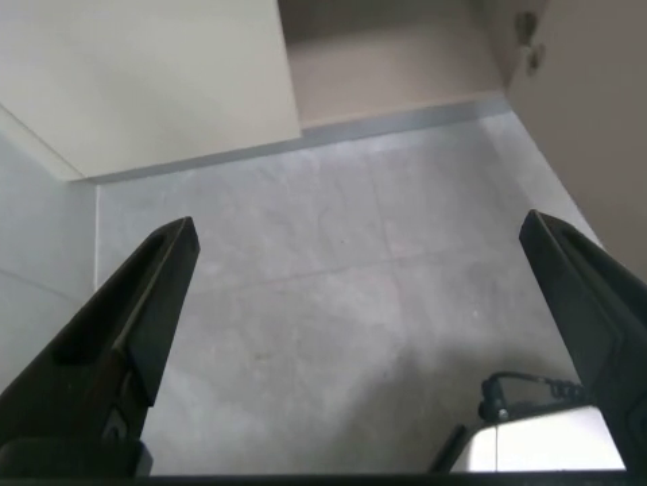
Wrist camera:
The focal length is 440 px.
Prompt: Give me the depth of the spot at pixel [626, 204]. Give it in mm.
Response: 560

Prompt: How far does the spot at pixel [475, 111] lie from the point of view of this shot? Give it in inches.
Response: 33.2

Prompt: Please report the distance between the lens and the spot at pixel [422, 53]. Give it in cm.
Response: 79.6

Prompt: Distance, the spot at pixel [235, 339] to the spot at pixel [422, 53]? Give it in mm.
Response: 616

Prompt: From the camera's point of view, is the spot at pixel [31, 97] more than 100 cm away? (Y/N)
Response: N

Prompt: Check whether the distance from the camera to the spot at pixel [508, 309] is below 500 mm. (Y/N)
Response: N

